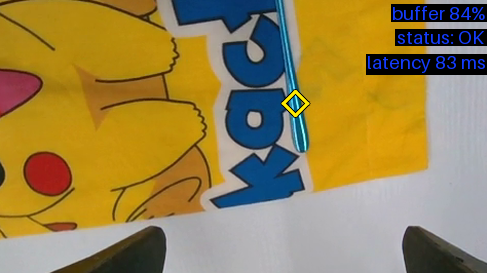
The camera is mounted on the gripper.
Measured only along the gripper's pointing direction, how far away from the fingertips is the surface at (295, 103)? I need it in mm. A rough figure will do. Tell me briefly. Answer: Roughly 144 millimetres.
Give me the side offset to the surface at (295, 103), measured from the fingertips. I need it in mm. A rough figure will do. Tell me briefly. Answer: Close to 6 millimetres right.
